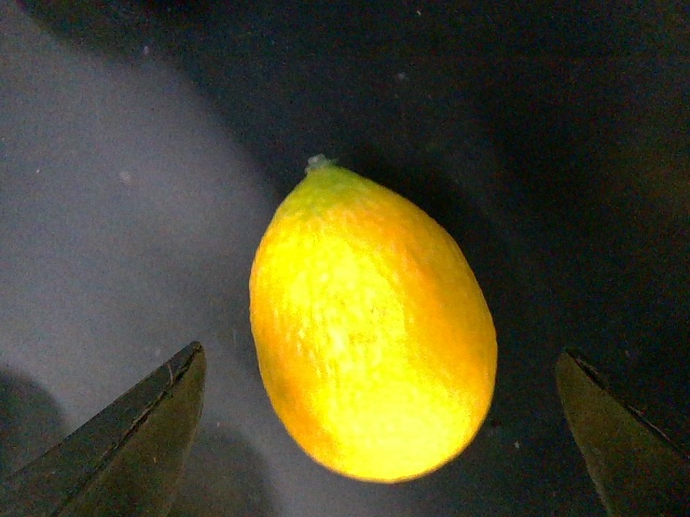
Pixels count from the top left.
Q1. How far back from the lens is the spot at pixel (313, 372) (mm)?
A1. 92 mm

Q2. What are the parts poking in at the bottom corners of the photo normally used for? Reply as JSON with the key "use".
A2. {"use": "gripping and picking up objects"}

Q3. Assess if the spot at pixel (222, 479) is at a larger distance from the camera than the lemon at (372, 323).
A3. yes

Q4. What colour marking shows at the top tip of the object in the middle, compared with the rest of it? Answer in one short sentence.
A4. The tip is greenish, while the rest is yellow-orange.

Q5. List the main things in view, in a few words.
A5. Yellow lemon-like fruit, two dark gripper fingers, dark surface

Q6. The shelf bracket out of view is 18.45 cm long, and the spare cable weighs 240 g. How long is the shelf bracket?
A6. 18.45 cm

